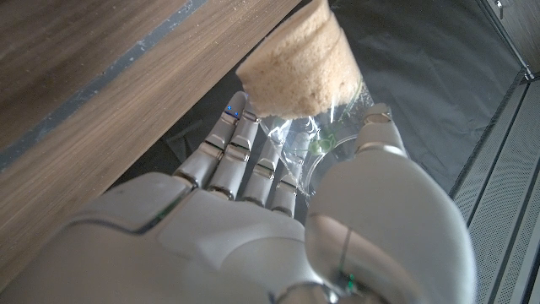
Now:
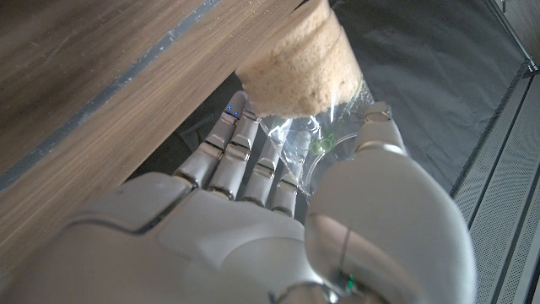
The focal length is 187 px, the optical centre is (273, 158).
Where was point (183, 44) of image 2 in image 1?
[158, 53]
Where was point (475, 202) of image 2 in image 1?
[472, 205]
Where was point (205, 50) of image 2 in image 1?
[186, 57]
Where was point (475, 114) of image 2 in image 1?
[471, 122]
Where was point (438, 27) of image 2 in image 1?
[434, 34]
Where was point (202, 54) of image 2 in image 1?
[183, 62]
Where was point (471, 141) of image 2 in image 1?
[466, 149]
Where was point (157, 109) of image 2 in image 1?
[135, 119]
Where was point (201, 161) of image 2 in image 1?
on the gripper
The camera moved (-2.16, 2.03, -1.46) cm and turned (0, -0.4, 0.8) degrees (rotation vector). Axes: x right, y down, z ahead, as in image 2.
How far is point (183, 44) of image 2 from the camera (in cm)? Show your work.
Match in image 1: (158, 53)
Lens distortion: small, but non-square pixels can throw off triangulation
Depth ≈ 23.6 cm
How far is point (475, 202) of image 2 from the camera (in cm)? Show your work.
Match in image 1: (472, 205)
Lens distortion: small
With the camera's turn undone = (472, 205) rotated by (0, 0.4, -0.8) degrees = (475, 203)
Parallax in y = 203 − 202 = 1 px, too small to triangulate
Depth ≈ 121.4 cm
